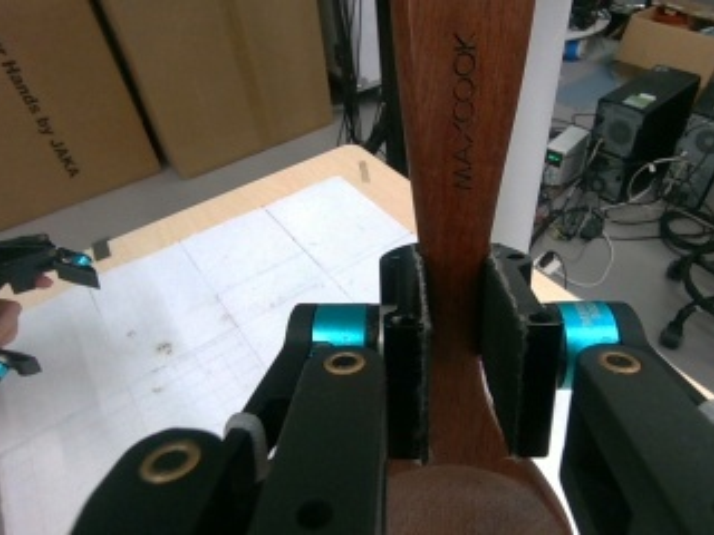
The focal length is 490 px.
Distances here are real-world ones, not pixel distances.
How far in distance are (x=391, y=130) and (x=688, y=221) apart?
103.5 cm

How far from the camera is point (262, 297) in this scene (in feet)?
1.96

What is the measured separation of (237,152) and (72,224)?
670 millimetres

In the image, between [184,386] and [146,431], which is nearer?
[146,431]

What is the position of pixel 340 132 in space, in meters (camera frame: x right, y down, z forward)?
(-0.071, -0.613, 2.215)

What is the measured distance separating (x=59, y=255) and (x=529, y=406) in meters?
0.51

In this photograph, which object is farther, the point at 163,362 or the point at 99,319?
the point at 99,319

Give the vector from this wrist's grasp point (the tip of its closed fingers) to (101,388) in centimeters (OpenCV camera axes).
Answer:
(-28.6, 11.9, 42.0)

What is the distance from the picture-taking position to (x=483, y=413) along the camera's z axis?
4.27 inches

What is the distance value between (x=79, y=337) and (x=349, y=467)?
2.063 ft

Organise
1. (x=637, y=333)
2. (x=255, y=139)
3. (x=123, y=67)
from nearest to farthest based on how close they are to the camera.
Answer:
(x=637, y=333), (x=123, y=67), (x=255, y=139)

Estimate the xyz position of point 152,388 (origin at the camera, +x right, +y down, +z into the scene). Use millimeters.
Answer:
(-211, 127, 522)

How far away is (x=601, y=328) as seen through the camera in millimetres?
76

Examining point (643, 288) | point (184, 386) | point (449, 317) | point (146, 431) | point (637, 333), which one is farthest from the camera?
point (643, 288)

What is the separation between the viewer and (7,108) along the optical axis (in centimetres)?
166.4

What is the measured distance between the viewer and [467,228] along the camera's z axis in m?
0.09

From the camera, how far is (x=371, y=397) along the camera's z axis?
0.06 metres

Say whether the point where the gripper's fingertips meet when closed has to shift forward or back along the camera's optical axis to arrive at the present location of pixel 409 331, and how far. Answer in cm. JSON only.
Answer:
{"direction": "back", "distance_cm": 3.7}

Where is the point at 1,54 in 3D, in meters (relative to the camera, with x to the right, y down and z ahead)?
(-1.089, -0.656, 1.587)

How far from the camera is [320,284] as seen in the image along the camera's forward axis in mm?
602

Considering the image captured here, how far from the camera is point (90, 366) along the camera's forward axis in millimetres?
555

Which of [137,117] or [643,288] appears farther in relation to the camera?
[137,117]

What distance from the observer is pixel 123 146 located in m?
1.93

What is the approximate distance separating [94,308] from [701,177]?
1679mm

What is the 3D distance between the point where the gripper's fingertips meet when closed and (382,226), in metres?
0.56

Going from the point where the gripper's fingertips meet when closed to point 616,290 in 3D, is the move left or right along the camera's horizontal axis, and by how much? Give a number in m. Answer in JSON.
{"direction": "right", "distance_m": 0.764}
